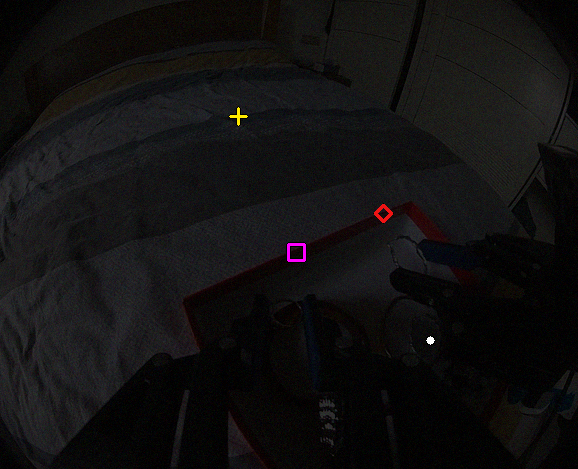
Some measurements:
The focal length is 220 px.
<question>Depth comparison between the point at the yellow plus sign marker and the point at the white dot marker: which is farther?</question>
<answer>The point at the yellow plus sign marker</answer>
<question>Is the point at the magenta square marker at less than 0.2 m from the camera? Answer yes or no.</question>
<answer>Yes</answer>
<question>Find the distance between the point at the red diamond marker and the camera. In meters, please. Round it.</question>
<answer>Around 0.17 m</answer>
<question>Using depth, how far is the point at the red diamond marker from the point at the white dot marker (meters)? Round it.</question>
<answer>Around 0.12 m</answer>
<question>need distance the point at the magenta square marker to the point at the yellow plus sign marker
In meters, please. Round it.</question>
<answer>Around 0.33 m</answer>
